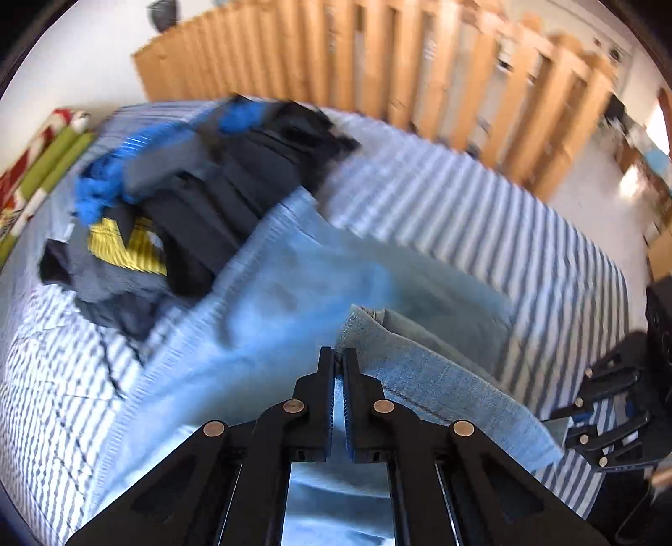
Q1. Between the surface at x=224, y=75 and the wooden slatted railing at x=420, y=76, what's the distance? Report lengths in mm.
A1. 516 millimeters

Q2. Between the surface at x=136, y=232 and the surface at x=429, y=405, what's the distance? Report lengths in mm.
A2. 307 millimeters

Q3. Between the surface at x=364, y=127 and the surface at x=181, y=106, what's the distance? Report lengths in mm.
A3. 641 millimeters

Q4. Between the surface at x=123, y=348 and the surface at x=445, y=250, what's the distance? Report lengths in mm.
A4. 416 millimeters

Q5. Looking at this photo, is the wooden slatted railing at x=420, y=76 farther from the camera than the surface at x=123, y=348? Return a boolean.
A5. True

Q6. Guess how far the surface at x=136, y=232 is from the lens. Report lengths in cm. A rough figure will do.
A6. 21 centimeters

